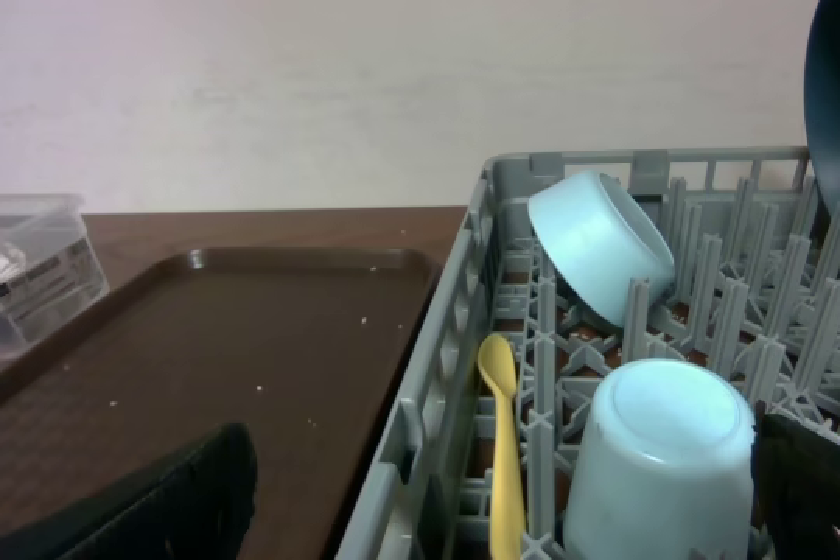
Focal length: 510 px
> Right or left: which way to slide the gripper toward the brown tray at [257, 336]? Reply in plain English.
To center on the brown tray at [257, 336], the arm must translate left.
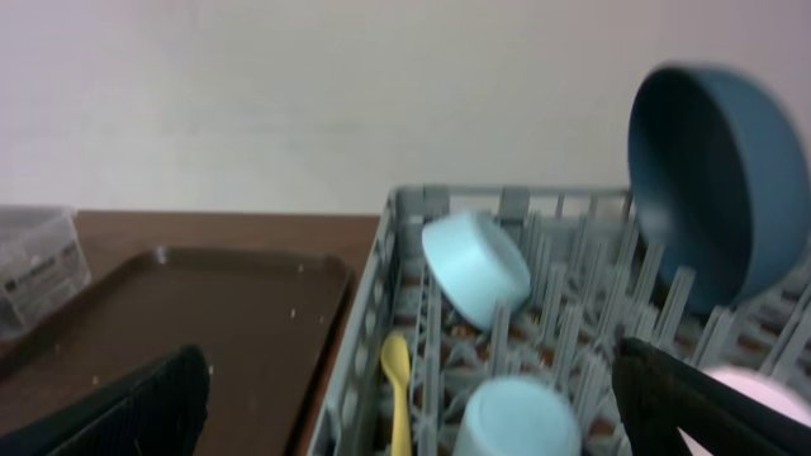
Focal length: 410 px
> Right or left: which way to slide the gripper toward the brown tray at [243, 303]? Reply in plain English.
To center on the brown tray at [243, 303], the arm must translate left.
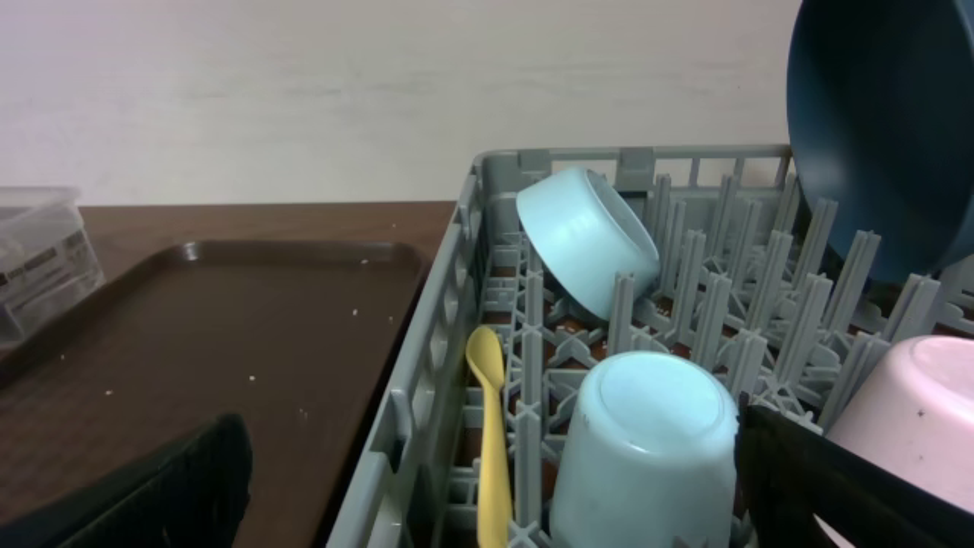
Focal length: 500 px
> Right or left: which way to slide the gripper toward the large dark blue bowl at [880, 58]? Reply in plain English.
To center on the large dark blue bowl at [880, 58], the arm must translate right.
